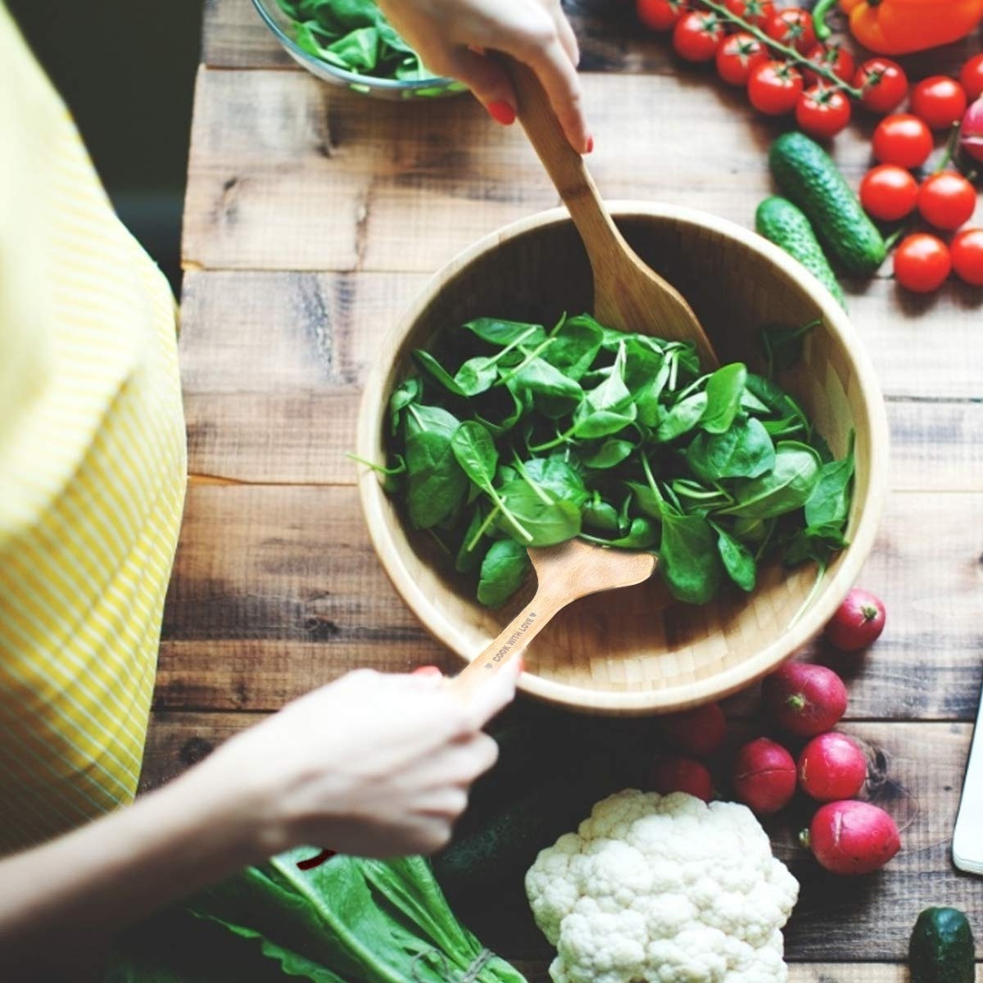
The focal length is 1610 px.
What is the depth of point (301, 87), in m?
0.928
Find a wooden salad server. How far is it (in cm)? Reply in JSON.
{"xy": [600, 232], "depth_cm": 79.5}
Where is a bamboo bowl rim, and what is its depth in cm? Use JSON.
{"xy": [672, 691], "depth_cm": 74.1}
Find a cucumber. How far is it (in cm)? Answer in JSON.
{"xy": [522, 830], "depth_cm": 82.7}
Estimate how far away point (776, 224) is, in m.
0.880
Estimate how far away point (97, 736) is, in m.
0.728
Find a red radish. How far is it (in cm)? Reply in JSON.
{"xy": [851, 836], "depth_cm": 81.8}
